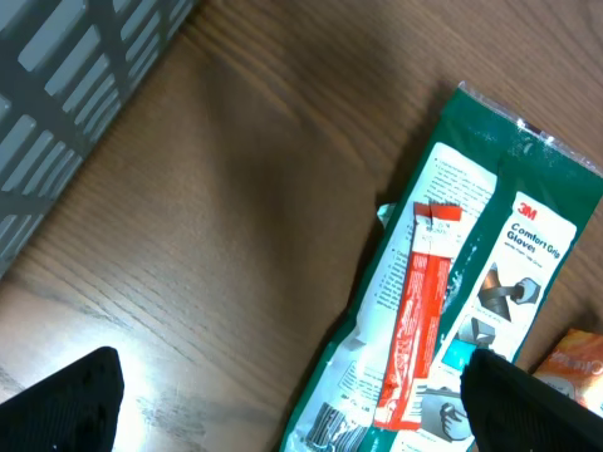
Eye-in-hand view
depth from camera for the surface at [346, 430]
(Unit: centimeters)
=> 27.5 cm.
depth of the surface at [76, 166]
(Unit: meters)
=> 0.238 m.
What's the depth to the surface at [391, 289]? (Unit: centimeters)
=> 27.0 cm.
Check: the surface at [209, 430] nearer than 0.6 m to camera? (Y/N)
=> Y.
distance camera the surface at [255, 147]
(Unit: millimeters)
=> 285 mm.
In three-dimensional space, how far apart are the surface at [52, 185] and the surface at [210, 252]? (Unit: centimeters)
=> 10.3 cm.
